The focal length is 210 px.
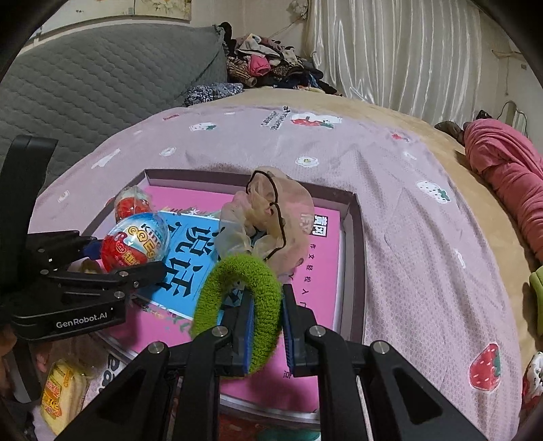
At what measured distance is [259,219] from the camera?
181 mm

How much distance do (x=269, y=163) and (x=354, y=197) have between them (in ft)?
0.484

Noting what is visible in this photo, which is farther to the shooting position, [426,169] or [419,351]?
[426,169]

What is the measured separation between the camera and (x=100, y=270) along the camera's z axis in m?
0.161

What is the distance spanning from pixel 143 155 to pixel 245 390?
45.2 centimetres

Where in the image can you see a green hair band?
[237, 295]

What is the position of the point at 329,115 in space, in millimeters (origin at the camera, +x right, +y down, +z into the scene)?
(189, -388, 562)

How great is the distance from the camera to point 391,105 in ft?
5.406

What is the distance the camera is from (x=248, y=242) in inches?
6.94

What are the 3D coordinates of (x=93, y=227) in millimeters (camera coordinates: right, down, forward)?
(-226, -12, 197)

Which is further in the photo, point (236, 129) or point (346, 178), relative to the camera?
point (236, 129)

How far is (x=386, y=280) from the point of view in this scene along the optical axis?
17.2 centimetres

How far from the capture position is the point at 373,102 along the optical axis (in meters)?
1.667

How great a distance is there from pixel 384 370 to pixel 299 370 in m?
0.030

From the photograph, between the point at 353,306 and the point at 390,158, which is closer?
the point at 353,306

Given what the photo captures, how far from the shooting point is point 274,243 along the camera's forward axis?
0.525 ft

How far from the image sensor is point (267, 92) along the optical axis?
1.030 m

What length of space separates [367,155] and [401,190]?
4.02 inches
